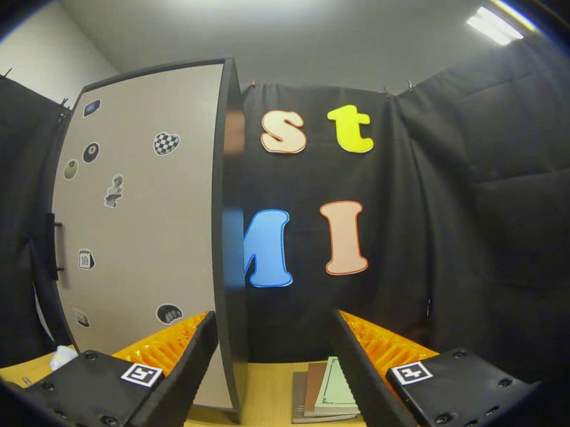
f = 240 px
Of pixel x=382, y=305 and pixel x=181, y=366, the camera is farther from pixel x=382, y=305.
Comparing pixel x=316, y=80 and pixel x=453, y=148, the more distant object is pixel x=316, y=80.
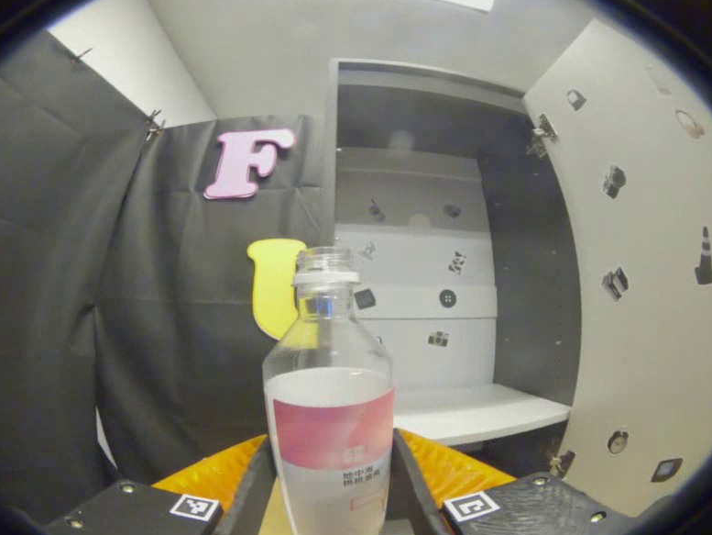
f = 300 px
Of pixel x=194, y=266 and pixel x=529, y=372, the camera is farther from pixel x=194, y=266.
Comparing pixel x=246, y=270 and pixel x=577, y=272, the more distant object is pixel x=246, y=270.
